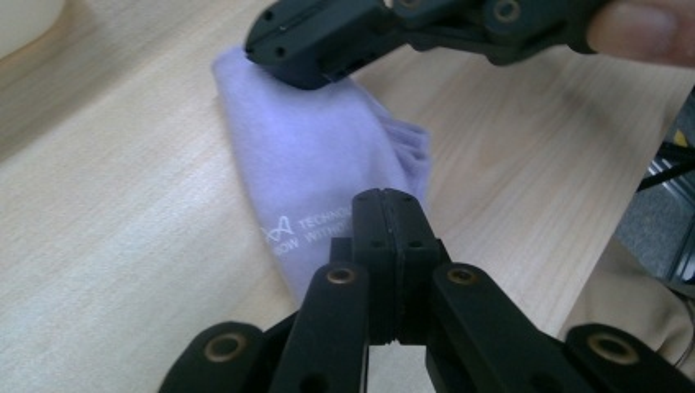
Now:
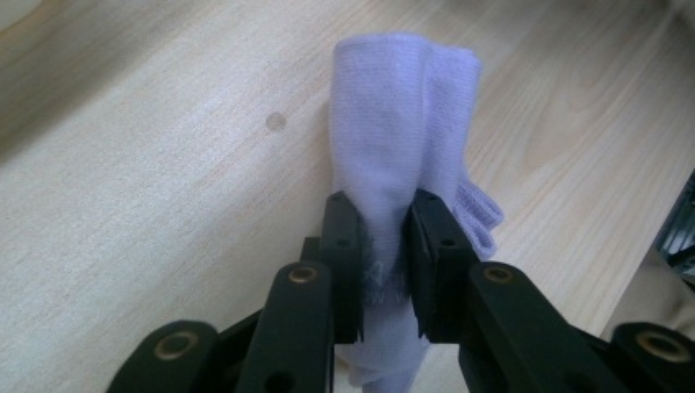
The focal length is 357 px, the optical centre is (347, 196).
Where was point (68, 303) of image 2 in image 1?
[56, 278]
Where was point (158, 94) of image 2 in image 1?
[144, 100]
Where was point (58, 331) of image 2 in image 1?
[45, 302]
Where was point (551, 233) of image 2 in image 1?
[509, 224]
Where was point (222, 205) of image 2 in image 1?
[197, 194]
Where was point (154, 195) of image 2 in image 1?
[137, 185]
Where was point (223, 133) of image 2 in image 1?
[200, 133]
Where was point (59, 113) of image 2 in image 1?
[59, 116]
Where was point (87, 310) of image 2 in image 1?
[73, 284]
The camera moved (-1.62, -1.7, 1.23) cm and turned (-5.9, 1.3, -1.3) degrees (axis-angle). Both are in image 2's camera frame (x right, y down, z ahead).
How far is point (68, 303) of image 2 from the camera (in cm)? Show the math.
In image 1: (56, 278)
Lens distortion: small
Without the rotation = (56, 278) rotated by (5.9, -1.3, 1.3) degrees = (46, 235)
Parallax in y = 235 − 303 = -68 px
Pixels from centre = 235 − 196 = 39 px
Depth = (focal length × move down − pixels from centre × move ahead) ÷ parallax = (357 × (-1.7) − 39 × 1.23) ÷ (-68) = (-606.9 − 47.97) ÷ (-68) = -654.87 ÷ (-68) = 9.6 cm
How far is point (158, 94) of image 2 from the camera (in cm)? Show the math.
In image 1: (144, 100)
Lens distortion: small
Without the rotation = (144, 100) rotated by (5.9, -1.3, 1.3) degrees = (129, 53)
Parallax in y = 53 − 94 = -41 px
Pixels from centre = 53 − 196 = -143 px
Depth = (focal length × move down − pixels from centre × move ahead) ÷ parallax = (357 × (-1.7) − (-143) × 1.23) ÷ (-41) = (-606.9 − (-175.89)) ÷ (-41) = -431.01 ÷ (-41) = 10.5 cm
